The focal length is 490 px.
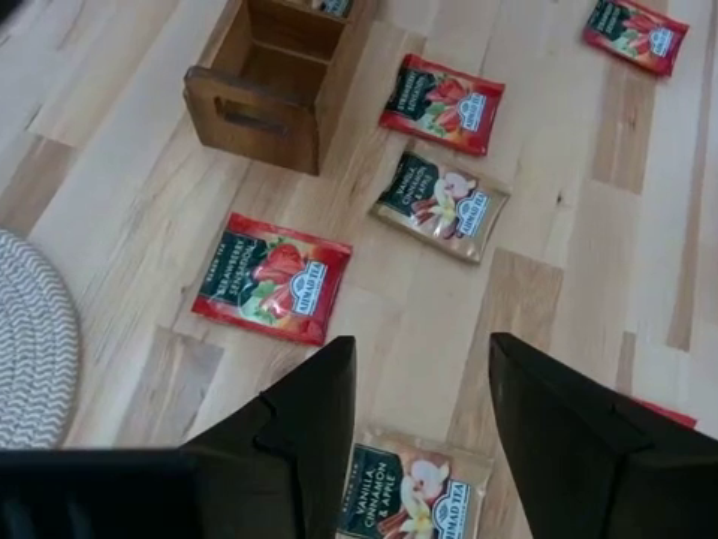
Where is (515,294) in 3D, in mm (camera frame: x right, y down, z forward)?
(97, 15, 295)

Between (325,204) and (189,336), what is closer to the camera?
(189,336)

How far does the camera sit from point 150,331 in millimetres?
272

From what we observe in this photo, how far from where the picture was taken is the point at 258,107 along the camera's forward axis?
10.27 inches

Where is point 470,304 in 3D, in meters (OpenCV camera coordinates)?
(0.068, 0.021, 0.291)

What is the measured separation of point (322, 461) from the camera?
0.074 m

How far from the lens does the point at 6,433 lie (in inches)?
9.60

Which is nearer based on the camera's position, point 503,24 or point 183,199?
point 183,199

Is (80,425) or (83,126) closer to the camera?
(80,425)

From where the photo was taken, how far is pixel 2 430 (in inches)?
9.61

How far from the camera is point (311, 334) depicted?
275 mm

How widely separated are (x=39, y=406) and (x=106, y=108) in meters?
0.186

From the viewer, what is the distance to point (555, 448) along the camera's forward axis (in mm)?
72

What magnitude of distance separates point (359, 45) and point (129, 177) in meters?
0.171

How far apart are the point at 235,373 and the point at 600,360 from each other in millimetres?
214

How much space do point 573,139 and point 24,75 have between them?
14.57 inches

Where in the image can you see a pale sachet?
(416, 496)

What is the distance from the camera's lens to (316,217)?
0.303 meters
